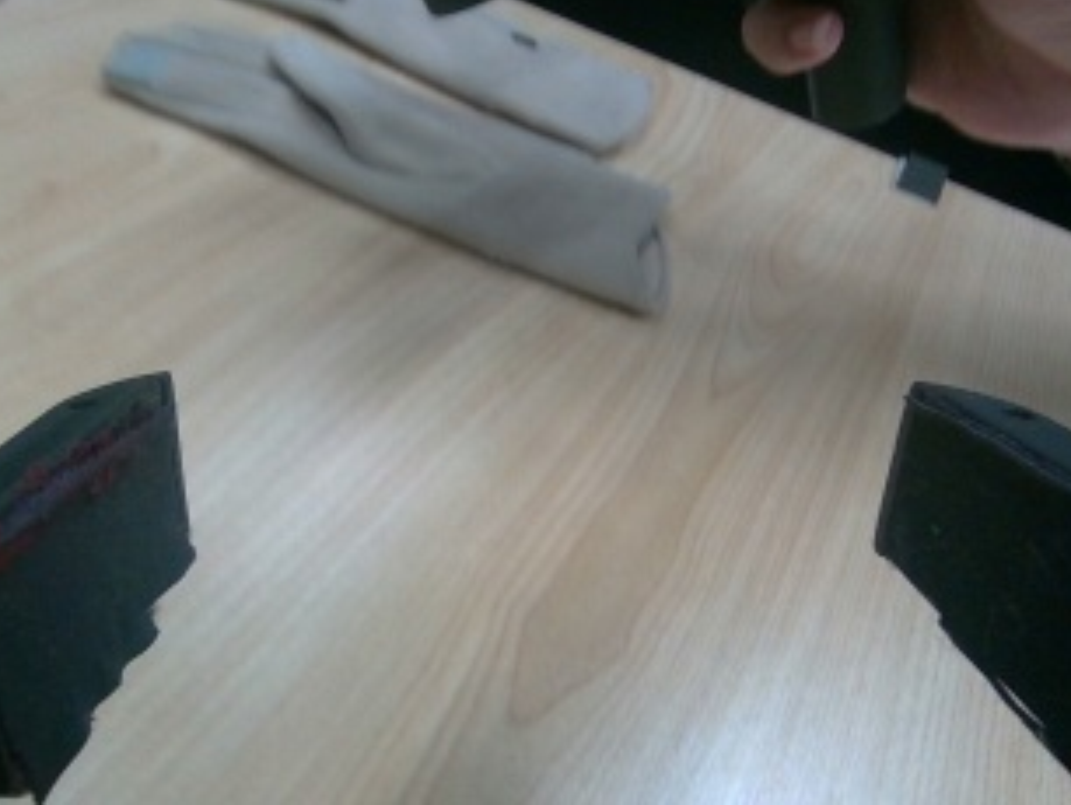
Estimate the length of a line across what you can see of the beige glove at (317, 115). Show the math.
Actual size ≈ 23.8 cm
Opposite edges: (125, 37), (663, 257)
Apparent size = √((663 - 125)² + (257 - 37)²) = 581 px
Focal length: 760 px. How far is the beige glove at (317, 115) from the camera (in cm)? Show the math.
Distance = focal length · actual size / apparent size = 760 · 23.8 / 581 = 31.1 cm
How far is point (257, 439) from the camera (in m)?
0.201
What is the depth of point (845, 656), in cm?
18.4
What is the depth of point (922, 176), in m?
0.378
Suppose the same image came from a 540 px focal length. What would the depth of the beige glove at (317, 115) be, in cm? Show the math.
Distance = focal length · actual size / apparent size = 540 · 23.8 / 581 = 22.1 cm
